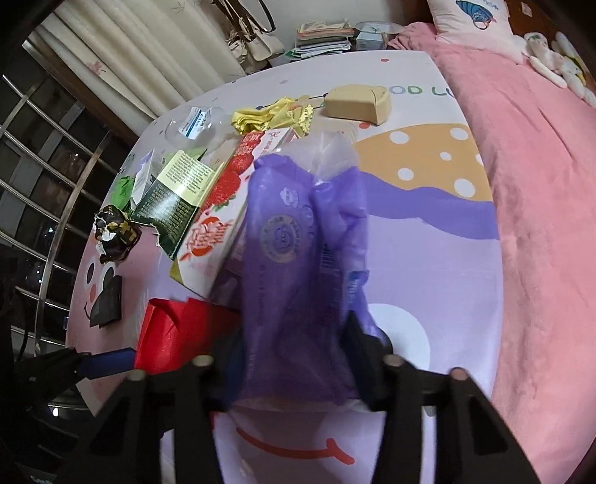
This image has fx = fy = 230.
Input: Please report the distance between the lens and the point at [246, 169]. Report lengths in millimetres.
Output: 154 millimetres
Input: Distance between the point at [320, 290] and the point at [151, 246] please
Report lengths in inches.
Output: 8.9 inches
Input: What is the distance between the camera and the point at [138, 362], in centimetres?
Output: 11.6 centimetres
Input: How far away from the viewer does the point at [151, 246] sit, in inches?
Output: 9.2 inches
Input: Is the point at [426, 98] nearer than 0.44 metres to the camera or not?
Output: yep
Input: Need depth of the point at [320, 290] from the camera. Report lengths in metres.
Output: 0.101 metres
